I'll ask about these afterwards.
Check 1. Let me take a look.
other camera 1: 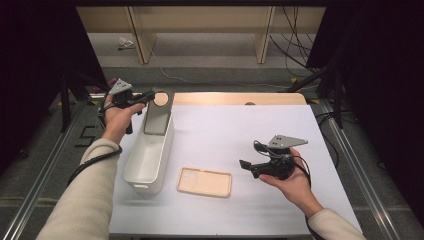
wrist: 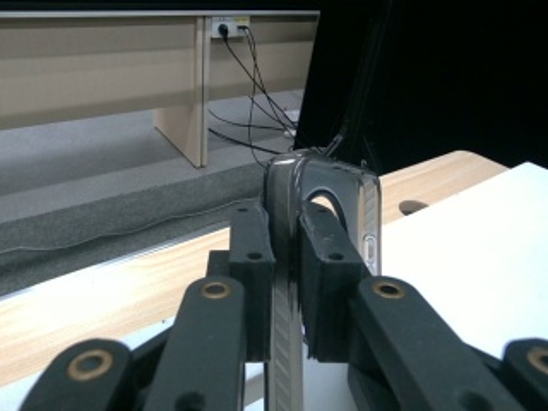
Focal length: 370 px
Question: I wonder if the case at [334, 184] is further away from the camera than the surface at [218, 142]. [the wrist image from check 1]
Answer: no

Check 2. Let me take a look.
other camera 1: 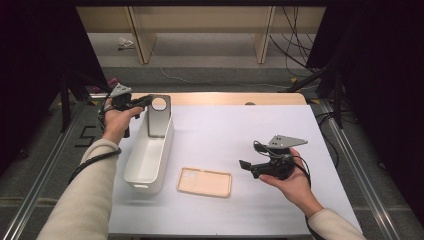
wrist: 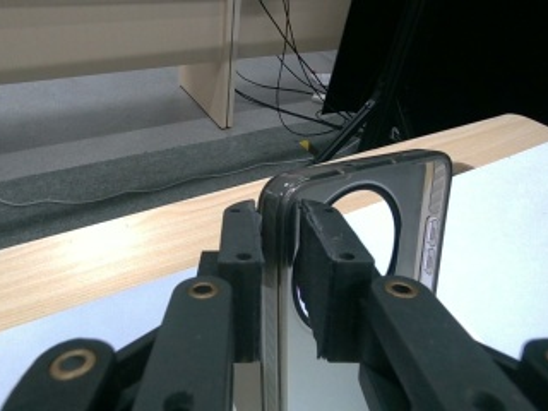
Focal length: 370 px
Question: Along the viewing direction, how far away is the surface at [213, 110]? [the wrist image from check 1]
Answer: approx. 2352 millimetres

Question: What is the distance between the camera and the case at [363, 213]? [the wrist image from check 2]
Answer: approx. 346 millimetres

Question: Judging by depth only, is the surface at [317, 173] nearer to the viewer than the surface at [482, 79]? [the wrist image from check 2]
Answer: yes

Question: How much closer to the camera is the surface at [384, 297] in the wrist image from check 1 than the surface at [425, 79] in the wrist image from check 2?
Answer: 1309 millimetres

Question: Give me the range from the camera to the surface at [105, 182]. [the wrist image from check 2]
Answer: approx. 1381 millimetres

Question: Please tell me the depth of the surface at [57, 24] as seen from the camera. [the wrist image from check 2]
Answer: approx. 1169 millimetres

